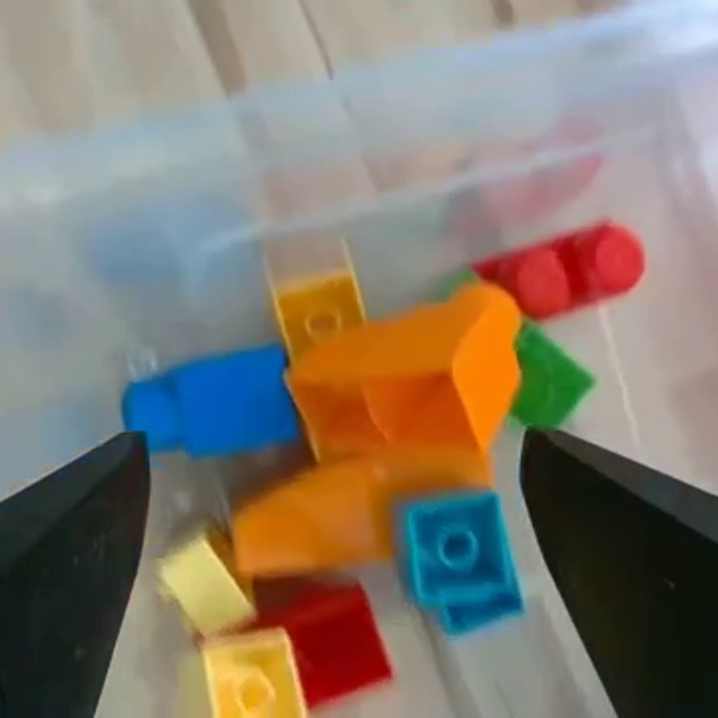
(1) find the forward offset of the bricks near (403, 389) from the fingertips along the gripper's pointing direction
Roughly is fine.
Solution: around 9 centimeters
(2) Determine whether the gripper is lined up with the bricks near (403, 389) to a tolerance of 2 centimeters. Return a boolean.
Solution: false
